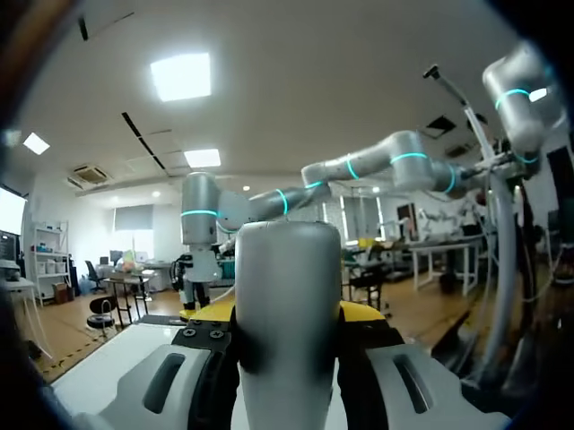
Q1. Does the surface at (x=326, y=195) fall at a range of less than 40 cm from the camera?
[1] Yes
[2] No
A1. 2

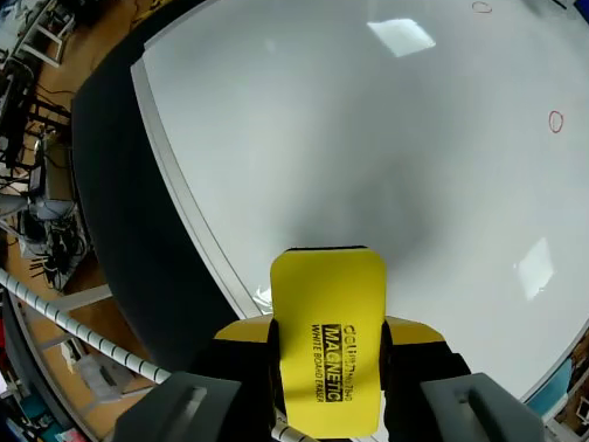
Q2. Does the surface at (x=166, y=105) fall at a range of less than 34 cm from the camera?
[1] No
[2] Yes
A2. 2

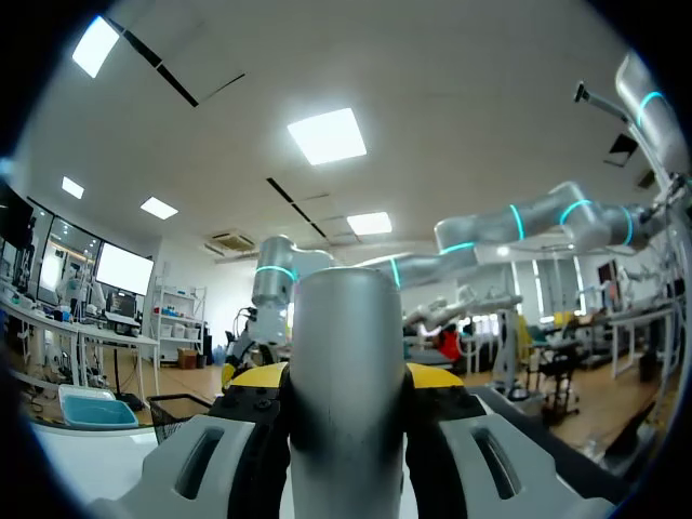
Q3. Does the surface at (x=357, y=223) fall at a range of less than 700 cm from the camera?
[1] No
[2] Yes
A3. 2

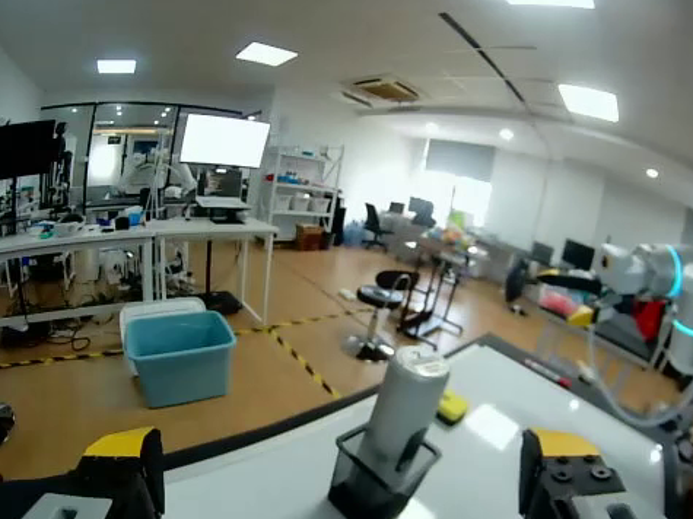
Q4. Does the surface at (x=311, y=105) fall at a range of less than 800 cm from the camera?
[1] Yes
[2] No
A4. 1

